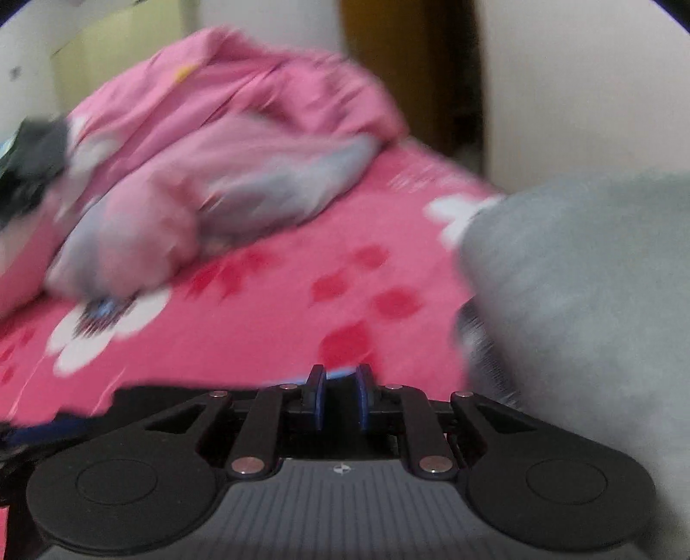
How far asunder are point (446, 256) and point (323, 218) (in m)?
0.199

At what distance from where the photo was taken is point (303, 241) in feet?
1.352

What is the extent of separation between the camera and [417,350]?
0.248 metres

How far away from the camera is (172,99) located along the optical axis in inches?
18.64

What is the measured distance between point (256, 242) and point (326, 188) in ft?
0.474

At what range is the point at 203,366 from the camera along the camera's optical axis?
26.3 cm

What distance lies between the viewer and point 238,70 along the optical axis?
563 mm

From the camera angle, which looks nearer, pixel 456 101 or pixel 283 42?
pixel 283 42

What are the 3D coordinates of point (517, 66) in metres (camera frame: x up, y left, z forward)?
(0.998, -0.755, 0.980)

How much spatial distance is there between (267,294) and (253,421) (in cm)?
26.8

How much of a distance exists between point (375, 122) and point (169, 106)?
1.464 ft

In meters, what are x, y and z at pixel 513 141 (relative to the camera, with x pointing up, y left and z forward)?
(0.724, -0.795, 1.233)

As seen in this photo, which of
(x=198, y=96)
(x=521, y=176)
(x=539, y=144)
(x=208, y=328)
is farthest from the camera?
(x=521, y=176)

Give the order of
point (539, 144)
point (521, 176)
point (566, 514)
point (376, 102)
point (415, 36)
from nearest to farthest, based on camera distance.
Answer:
point (566, 514), point (376, 102), point (539, 144), point (521, 176), point (415, 36)

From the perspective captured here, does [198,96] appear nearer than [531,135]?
Yes

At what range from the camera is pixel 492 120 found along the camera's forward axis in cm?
134.4

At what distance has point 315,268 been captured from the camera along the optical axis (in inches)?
14.23

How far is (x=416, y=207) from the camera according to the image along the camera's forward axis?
1.465 ft

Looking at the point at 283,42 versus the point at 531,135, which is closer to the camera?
the point at 531,135

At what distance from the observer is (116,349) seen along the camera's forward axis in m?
0.296

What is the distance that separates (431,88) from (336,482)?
7.900 feet

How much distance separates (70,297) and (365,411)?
1.791ft

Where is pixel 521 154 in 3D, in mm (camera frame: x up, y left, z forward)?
(648, -810, 1206)
